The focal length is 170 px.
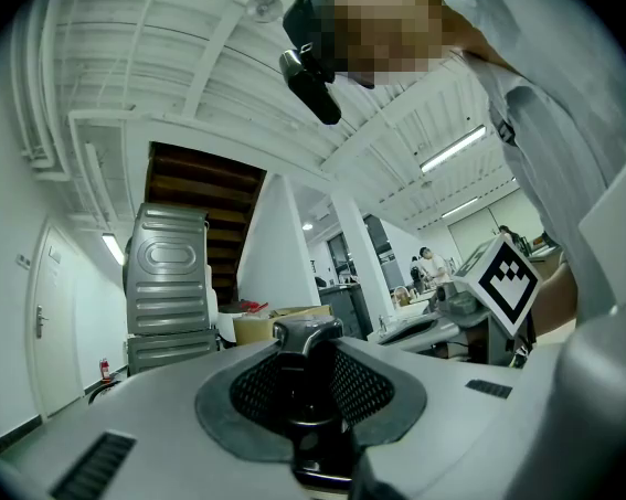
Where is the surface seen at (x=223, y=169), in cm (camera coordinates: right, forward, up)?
(-103.1, 169.3, 95.5)

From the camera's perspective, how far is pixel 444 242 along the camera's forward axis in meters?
5.392

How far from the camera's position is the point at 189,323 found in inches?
30.83

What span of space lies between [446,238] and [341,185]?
5374mm

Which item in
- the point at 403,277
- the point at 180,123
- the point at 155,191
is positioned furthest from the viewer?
the point at 403,277

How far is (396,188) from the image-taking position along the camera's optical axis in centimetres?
351.8

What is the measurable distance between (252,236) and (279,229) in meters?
0.795

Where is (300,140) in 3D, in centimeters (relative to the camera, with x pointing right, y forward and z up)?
(-14.2, 189.9, 138.8)

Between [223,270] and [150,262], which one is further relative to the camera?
[223,270]

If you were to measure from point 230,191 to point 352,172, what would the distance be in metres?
2.023

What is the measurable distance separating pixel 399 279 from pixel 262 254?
14.053ft

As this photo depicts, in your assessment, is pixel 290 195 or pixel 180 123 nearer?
pixel 180 123

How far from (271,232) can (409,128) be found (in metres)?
2.558

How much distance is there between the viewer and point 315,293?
1.533 metres

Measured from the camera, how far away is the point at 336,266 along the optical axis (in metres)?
4.649

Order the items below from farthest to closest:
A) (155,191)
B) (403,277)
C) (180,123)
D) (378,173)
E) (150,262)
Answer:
1. (403,277)
2. (378,173)
3. (155,191)
4. (180,123)
5. (150,262)

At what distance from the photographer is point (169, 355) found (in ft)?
2.072

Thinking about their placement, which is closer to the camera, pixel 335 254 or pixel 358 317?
pixel 358 317

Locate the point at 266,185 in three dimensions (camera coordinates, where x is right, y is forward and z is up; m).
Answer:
(-0.640, 2.199, 0.902)

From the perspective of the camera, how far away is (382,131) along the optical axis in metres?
1.749

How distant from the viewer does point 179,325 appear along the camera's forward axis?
0.740 meters

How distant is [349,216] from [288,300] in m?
1.469

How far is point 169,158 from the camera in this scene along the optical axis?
125.3 cm
